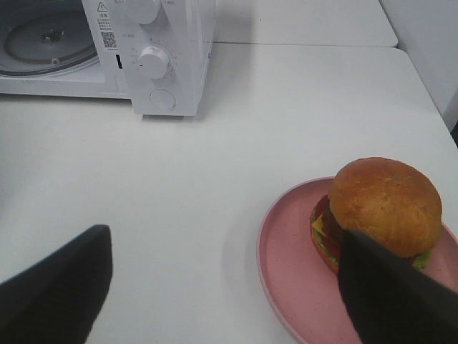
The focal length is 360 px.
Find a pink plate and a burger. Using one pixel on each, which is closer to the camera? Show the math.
Pink plate: pixel (286, 243), depth ≈ 36.9 cm
Burger: pixel (383, 204), depth ≈ 26.4 cm
Comparison: 26.4 < 36.9
Answer: burger
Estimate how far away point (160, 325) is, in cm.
33.0
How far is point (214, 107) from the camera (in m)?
0.549
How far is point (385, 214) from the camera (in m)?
0.261
